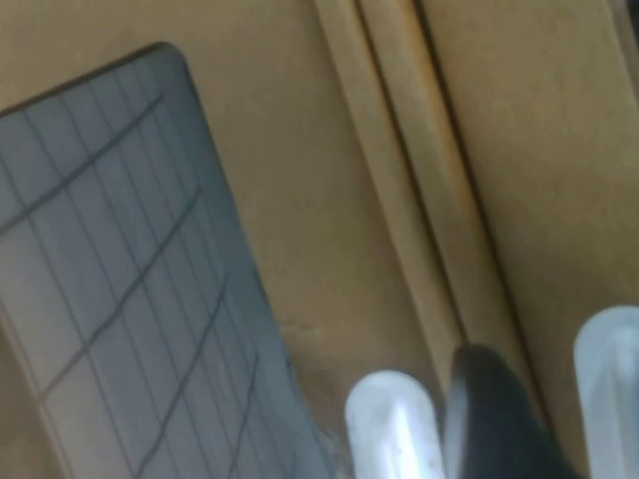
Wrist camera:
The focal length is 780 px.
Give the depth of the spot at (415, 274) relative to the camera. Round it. 13cm
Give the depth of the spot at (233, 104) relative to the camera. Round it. 14cm
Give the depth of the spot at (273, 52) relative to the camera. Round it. 13cm
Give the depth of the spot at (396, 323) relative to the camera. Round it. 14cm
